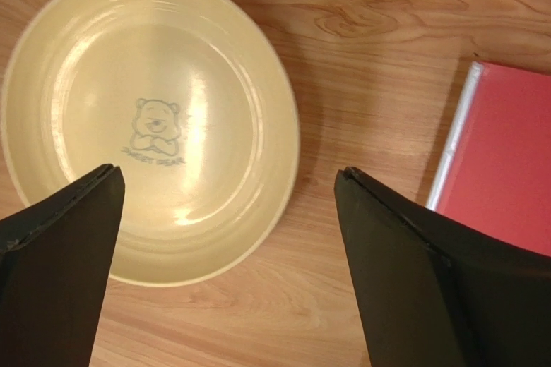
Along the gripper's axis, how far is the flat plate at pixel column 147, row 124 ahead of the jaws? 11.2 centimetres
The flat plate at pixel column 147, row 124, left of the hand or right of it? left
